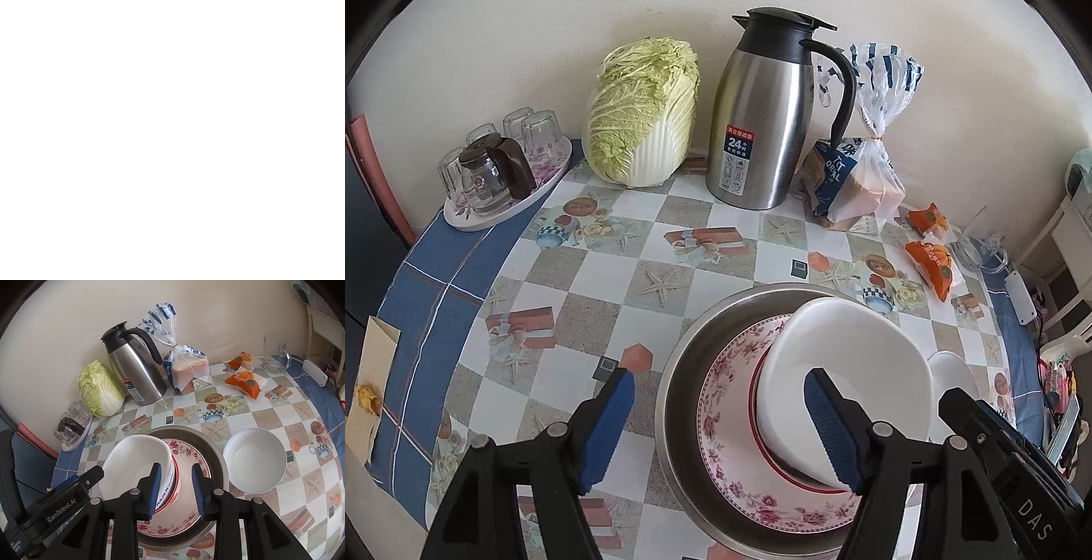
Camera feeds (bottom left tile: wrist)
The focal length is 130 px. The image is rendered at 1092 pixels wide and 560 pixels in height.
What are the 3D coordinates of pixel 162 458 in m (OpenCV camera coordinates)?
(-0.016, 0.036, 0.177)

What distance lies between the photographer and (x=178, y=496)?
208 millimetres

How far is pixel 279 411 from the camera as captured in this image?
0.249 meters

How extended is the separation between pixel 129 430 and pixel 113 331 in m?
0.294

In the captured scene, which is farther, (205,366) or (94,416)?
(94,416)

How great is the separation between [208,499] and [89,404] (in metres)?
0.454

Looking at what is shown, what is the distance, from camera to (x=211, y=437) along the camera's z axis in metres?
0.284

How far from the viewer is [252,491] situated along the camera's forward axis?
153 millimetres

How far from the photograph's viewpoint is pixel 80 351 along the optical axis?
1.167 feet

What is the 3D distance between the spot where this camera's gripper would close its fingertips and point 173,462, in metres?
0.027

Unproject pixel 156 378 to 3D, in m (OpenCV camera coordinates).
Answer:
(-0.057, -0.168, 0.386)

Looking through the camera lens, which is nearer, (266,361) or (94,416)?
(266,361)

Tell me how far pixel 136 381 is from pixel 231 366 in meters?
0.320

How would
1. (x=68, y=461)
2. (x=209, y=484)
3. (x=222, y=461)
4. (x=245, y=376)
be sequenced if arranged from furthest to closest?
(x=68, y=461) > (x=245, y=376) > (x=222, y=461) > (x=209, y=484)

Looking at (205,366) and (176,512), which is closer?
(176,512)

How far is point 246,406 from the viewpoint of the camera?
29.2 cm

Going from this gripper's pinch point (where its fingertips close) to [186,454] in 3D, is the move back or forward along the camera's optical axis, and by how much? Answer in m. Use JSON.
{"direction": "forward", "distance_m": 0.108}

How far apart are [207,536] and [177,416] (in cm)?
29.0

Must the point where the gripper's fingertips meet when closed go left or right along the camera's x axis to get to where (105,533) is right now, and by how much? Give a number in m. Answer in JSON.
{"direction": "left", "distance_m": 0.041}

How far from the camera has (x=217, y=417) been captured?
0.307m

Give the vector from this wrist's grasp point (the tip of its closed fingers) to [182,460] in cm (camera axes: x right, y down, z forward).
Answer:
(1.2, 1.7, 11.2)

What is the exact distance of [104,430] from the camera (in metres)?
0.439

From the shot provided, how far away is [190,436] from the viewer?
0.239 meters

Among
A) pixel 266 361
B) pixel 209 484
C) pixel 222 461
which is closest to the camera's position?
pixel 209 484

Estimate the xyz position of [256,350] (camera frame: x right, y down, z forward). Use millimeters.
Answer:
(325, -323, 377)

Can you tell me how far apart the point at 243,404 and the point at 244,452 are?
14.3 centimetres

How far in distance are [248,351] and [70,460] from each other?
857 millimetres
